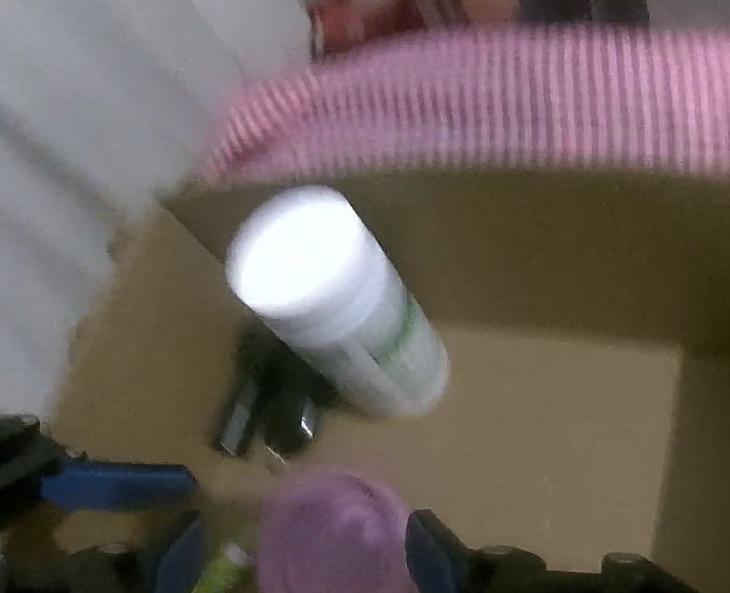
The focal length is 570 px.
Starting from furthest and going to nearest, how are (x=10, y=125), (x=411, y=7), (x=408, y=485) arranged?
(x=411, y=7) → (x=10, y=125) → (x=408, y=485)

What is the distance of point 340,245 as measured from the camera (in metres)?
0.191

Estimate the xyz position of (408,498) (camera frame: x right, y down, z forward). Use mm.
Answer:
(20, 87, 241)

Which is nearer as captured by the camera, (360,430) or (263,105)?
(360,430)

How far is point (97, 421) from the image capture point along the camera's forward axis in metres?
0.222

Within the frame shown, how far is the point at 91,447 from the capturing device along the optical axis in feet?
0.718

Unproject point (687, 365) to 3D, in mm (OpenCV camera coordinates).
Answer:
(139, 25, 220)

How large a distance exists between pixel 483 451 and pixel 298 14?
122.5 centimetres

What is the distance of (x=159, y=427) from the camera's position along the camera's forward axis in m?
0.252

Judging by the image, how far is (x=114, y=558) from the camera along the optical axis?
0.262 ft

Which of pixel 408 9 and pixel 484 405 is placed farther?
pixel 408 9

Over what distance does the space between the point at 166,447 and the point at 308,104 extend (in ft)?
0.823

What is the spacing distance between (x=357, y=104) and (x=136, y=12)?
978 mm

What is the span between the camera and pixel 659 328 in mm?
214

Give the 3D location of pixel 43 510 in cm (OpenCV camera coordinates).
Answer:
(-12.8, 8.2, 19.3)

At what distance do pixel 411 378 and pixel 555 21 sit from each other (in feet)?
3.052

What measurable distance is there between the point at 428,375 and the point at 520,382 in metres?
0.042

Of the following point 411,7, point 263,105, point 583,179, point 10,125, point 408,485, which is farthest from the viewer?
point 411,7

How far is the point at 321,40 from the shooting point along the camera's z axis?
1.226 metres

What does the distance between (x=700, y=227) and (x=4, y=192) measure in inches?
44.85

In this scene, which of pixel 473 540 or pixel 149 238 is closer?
pixel 473 540

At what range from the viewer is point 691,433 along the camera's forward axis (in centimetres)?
20.6

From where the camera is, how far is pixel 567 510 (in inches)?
8.34
